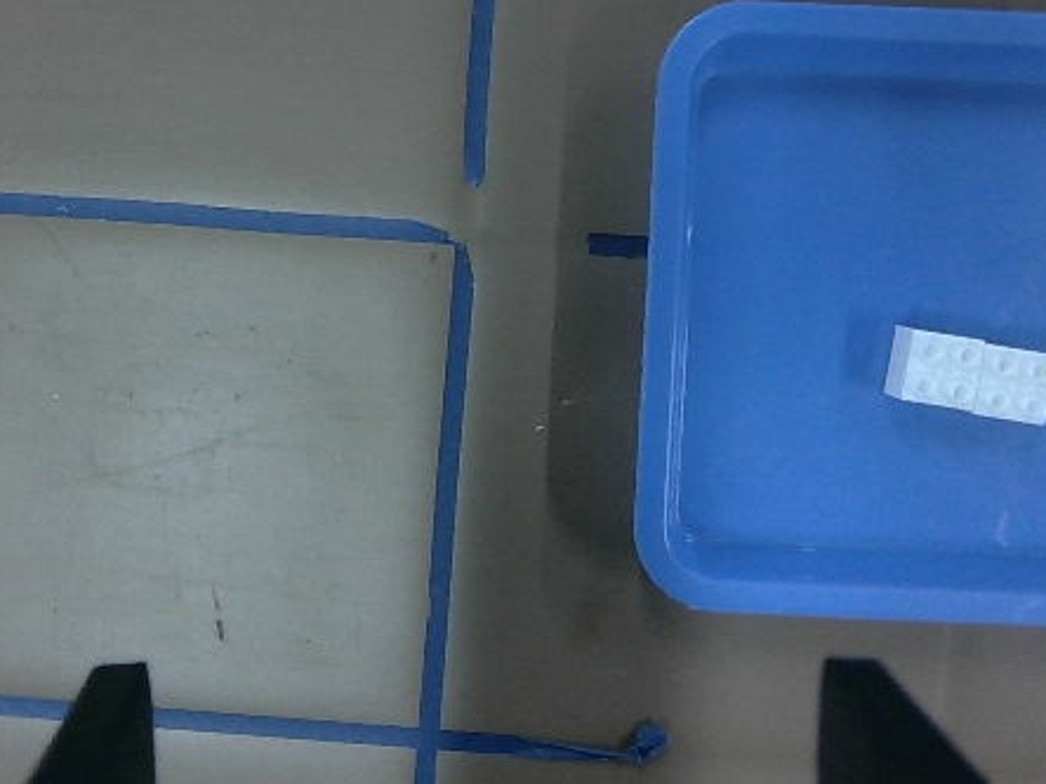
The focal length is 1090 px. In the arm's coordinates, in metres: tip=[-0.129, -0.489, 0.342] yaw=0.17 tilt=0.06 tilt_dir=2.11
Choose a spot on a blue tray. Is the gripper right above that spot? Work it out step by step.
Blue tray: at (875, 170)
Where the gripper would land: (451, 369)
Gap right in the image ~ 0.193 m
Gap up in the image ~ 0.091 m
Image right, in the arm's axes = (cos(yaw), sin(yaw)) = (cos(0.17), sin(0.17)) = (0.986, 0.169)
Image up, in the arm's axes = (-sin(yaw), cos(yaw)) = (-0.169, 0.986)
Move = gap right * image right + gap up * image up = 0.193 * (0.986, 0.169) + 0.091 * (-0.169, 0.986) = (0.175, 0.122) m
New position = tip + move = (-0.129, -0.489) + (0.175, 0.122) = (0.046, -0.367) m
Distance to move = sqrt(0.175**2 + 0.122**2) = 0.213 m
Lined up (within 0.02 m)? 0.213 >= 0.02, so no
